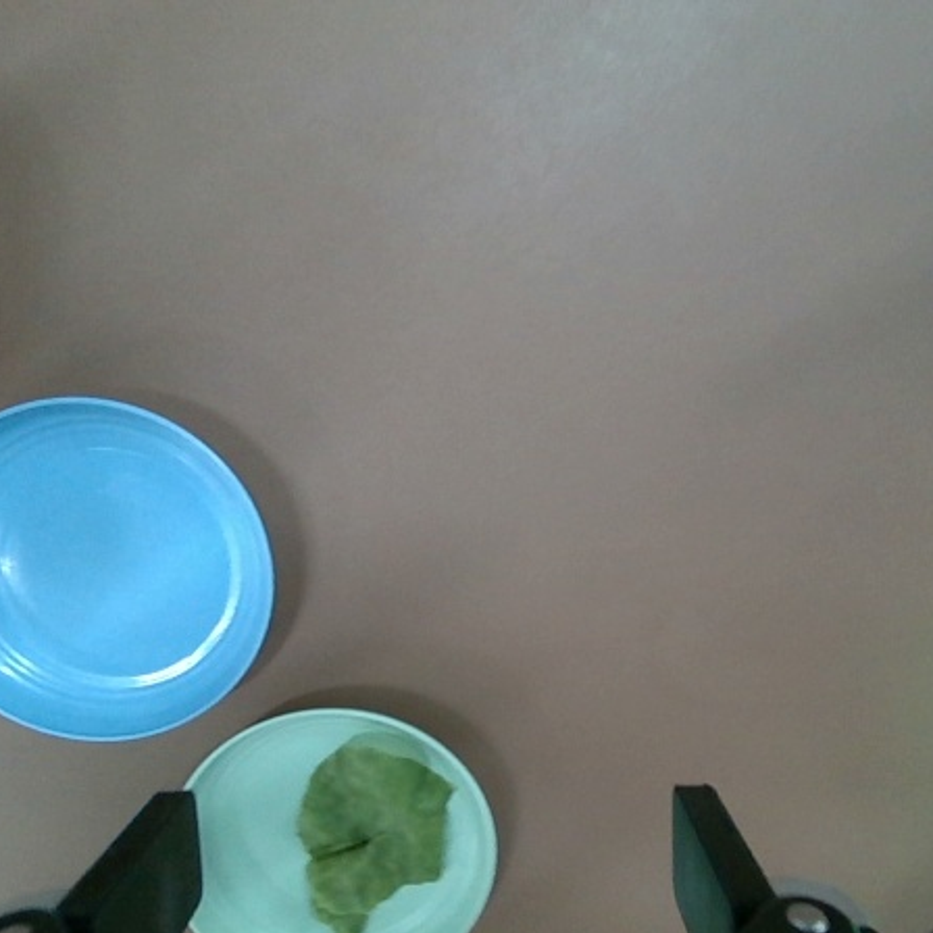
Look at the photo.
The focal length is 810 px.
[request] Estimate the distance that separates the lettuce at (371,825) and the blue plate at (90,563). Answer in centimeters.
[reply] roughly 22.8 centimeters
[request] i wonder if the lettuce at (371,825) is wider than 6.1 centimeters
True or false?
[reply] true
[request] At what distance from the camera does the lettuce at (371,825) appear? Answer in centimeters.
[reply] roughly 49.4 centimeters
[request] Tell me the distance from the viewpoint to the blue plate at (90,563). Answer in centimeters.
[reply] roughly 45.5 centimeters
